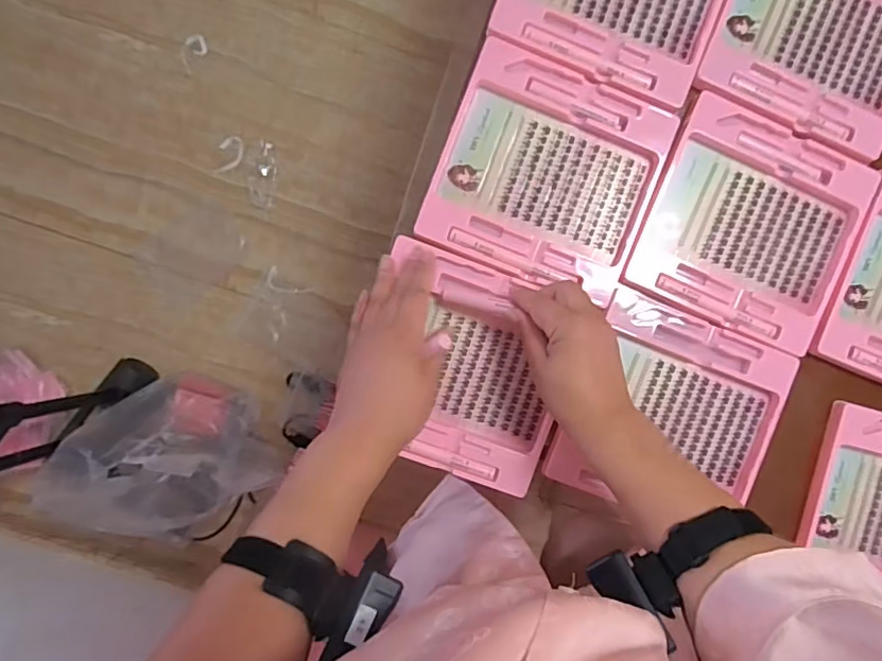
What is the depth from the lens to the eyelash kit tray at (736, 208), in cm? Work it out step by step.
Edges: (792, 133), (709, 320)
Real size across the view ≈ 19.3 cm
Size in pixels = √((792 - 709)² + (320 - 133)²) = 205 px
Focal length ≈ 600 px
Depth = focal length · real size / size in pixels = 600 · 19.3 / 205 = 56.5 cm
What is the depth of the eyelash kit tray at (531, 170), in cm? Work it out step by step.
Edges: (577, 71), (500, 269)
Real size across the view ≈ 19.5 cm
Size in pixels = √((577 - 500)² + (269 - 71)²) = 212 px
Depth = focal length · real size / size in pixels = 600 · 19.5 / 212 = 55.2 cm
